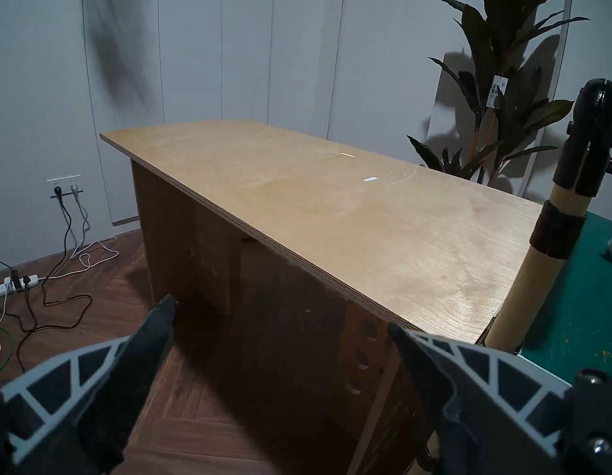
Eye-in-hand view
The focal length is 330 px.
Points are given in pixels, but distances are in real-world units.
Pixel x=599, y=207 is how far from pixel x=473, y=377?
The actual distance between pixel x=473, y=377 and pixel x=599, y=207 is close to 72.5 in.
Pixel x=569, y=266 is how far from pixel x=390, y=357?
The actual distance between pixel x=390, y=357 and pixel x=569, y=266 is close to 10.9 in.
Pixel x=283, y=94 is how far from pixel x=344, y=191?
The actual distance between pixel x=344, y=191 and pixel x=283, y=94 is close to 74.6 in.
